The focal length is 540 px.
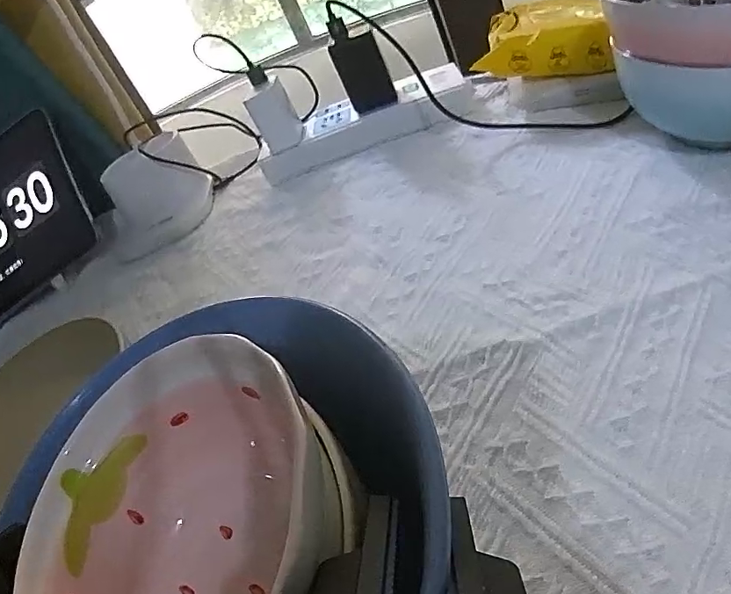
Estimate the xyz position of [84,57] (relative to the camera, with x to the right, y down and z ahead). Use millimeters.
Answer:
(-276, -242, 443)

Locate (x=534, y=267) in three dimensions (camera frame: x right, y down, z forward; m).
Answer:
(0.085, -0.016, 0.265)

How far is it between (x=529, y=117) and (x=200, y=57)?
75.44 inches

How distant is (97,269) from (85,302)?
53 mm

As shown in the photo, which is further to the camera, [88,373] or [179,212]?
[179,212]

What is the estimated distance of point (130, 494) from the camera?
15.9 cm

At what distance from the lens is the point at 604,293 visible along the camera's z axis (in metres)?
0.236

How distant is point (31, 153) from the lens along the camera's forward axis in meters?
0.480

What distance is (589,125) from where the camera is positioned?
345 mm

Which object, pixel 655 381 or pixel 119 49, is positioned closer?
pixel 655 381

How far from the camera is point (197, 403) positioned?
0.158m

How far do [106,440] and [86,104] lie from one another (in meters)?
0.452

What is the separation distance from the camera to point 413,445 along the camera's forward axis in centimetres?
11.1

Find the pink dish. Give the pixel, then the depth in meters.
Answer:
(183,497), 0.154 meters

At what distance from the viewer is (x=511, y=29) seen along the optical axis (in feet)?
1.244

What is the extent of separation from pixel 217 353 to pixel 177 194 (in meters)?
0.371

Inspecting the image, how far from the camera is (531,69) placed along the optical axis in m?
0.374

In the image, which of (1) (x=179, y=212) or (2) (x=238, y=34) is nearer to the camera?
(1) (x=179, y=212)
